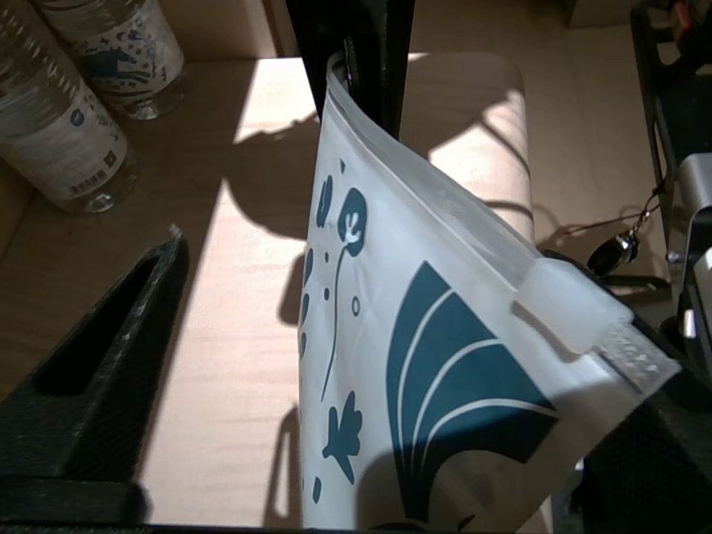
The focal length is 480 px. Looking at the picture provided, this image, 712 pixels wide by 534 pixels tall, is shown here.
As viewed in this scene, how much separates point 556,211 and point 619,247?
27.07 inches

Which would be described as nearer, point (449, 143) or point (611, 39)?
point (449, 143)

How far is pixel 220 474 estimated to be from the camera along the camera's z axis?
0.241m

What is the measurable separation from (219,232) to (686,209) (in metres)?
0.367

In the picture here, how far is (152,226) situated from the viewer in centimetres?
31.9

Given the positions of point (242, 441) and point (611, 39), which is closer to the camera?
point (242, 441)

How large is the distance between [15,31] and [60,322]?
166 mm

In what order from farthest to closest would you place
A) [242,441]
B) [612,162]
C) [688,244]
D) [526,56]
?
1. [526,56]
2. [612,162]
3. [688,244]
4. [242,441]

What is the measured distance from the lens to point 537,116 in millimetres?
1313

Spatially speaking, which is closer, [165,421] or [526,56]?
[165,421]

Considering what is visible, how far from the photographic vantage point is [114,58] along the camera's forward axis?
0.314 metres

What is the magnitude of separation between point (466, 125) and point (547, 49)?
1.309 meters

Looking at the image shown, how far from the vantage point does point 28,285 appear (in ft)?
1.007

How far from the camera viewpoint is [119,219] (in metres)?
0.325

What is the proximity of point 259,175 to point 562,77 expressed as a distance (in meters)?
1.306

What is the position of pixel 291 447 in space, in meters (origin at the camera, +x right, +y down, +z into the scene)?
(-0.033, 0.093, 0.245)

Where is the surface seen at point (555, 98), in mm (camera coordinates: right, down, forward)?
(537, -456, 1341)

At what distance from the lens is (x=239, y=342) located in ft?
0.900

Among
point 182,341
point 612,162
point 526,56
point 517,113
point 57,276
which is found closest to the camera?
point 182,341

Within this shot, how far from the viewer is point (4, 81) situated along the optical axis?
0.766 feet

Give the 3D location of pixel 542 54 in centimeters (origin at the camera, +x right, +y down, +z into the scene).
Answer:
(53.4, -61.0, 142.2)

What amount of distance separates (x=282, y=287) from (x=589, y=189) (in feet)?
3.634

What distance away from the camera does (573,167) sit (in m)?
1.230
